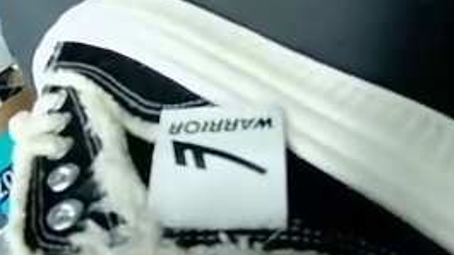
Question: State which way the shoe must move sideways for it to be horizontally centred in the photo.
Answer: left

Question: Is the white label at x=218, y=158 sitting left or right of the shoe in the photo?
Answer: left

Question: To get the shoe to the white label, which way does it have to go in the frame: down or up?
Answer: up

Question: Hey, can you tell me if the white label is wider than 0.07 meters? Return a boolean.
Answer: false

